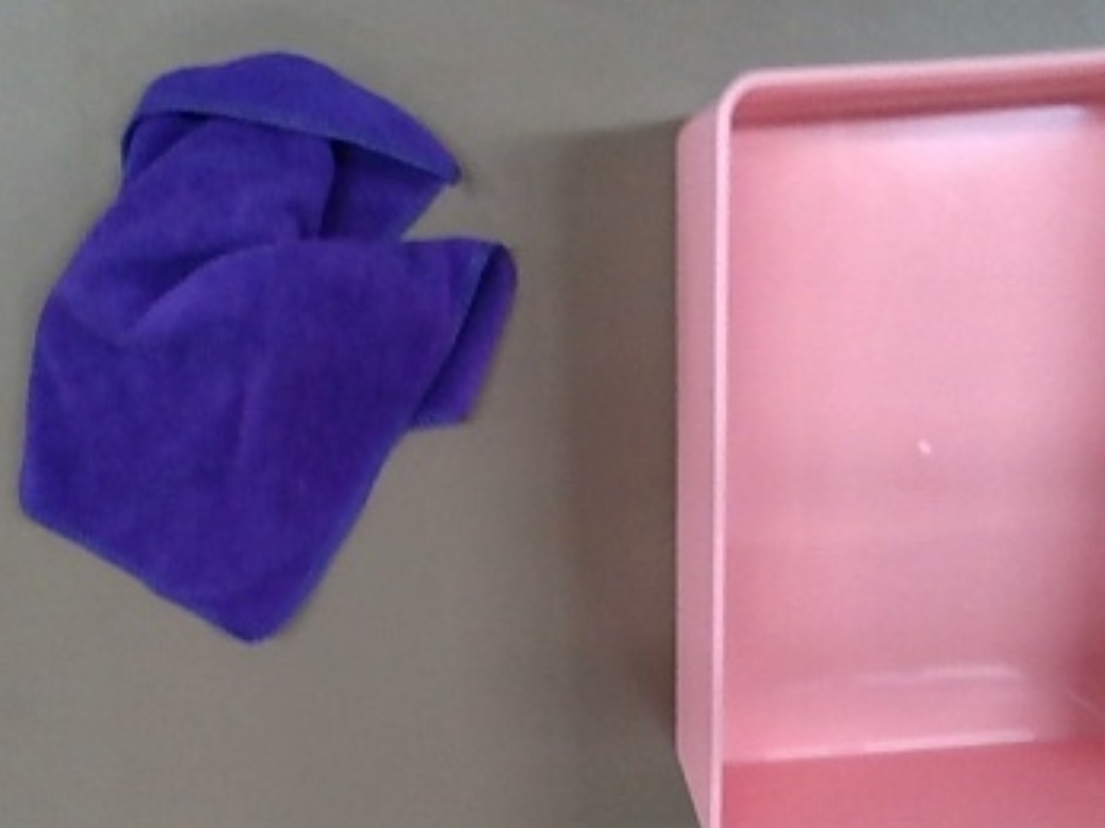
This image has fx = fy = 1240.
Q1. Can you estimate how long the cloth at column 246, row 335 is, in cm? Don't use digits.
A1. twenty-four centimetres

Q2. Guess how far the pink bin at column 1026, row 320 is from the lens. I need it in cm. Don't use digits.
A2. fifty-four centimetres

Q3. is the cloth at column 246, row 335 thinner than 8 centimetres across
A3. no

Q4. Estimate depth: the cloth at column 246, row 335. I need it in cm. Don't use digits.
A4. fifty-one centimetres

